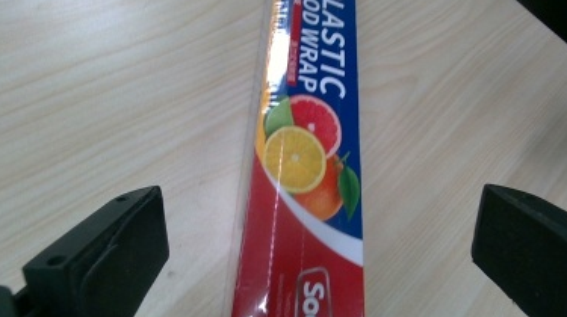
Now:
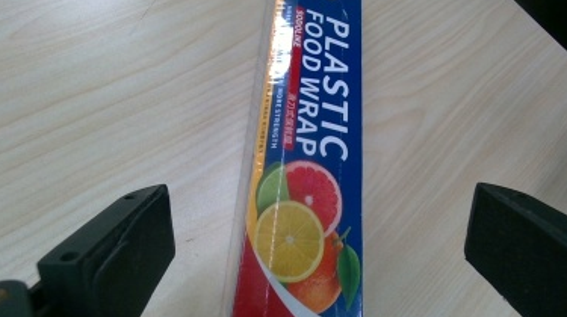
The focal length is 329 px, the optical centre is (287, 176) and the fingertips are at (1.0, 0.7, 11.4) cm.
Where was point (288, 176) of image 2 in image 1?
[292, 107]
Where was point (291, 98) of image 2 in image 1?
[293, 44]
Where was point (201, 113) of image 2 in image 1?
[211, 75]
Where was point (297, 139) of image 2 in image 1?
[299, 77]
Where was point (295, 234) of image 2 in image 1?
[300, 154]
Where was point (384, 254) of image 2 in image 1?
[383, 201]
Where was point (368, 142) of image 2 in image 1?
[364, 104]
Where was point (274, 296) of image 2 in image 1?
[283, 204]
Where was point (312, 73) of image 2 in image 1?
[311, 25]
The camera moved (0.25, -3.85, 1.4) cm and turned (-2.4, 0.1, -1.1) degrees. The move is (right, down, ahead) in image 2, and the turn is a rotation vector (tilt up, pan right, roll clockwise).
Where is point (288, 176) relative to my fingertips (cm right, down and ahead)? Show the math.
Match in image 1: (292, 107)
Lens distortion: small
Without the rotation = (292, 107) rotated by (2.4, -0.1, 1.1) degrees = (293, 93)
Parallax in y = 93 − 176 = -83 px
Pixels from centre = 93 − 176 = -83 px
Depth = (focal length × move down − pixels from centre × move ahead) ÷ parallax = (329 × (-3.85) − (-83) × 1.4) ÷ (-83) = (-1266.65 − (-116.2)) ÷ (-83) = -1150.45 ÷ (-83) = 13.9 cm
Right of the camera = (x − centre x) × depth ÷ focal length = (288 − 287) × 13.9 ÷ 329 = 0.0 cm
Down from the camera = (y − centre y) × depth ÷ focal length = (176 − 176) × 13.9 ÷ 329 = 0.0 cm
Offset = (right, down, depth) − fingertips = (0.0, 0.0, 13.9) − (1.0, 0.7, 11.4) = (-1.0, -0.7, 2.5) cm
Would closing now pinch that exact spot? no
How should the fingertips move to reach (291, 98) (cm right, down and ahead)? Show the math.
Match in image 1: (293, 44)
Lens distortion: small
Without the rotation = (293, 44) rotated by (2.4, -0.1, 1.1) degrees = (295, 28)
Parallax in y = 28 − 98 = -70 px
Pixels from centre = 28 − 176 = -148 px
Depth = (focal length × move down − pixels from centre × move ahead) ÷ parallax = (329 × (-3.85) − (-148) × 1.4) ÷ (-70) = (-1266.65 − (-207.2)) ÷ (-70) = -1059.45 ÷ (-70) = 15.1 cm
Right of the camera = (x − centre x) × depth ÷ focal length = (291 − 287) × 15.1 ÷ 329 = 0.2 cm
Down from the camera = (y − centre y) × depth ÷ focal length = (98 − 176) × 15.1 ÷ 329 = -3.6 cm
Offset = (right, down, depth) − fingertips = (0.2, -3.6, 15.1) − (1.0, 0.7, 11.4) = (-0.8, -4.3, 3.7) cm
Would closing now pinch that exact spot? no
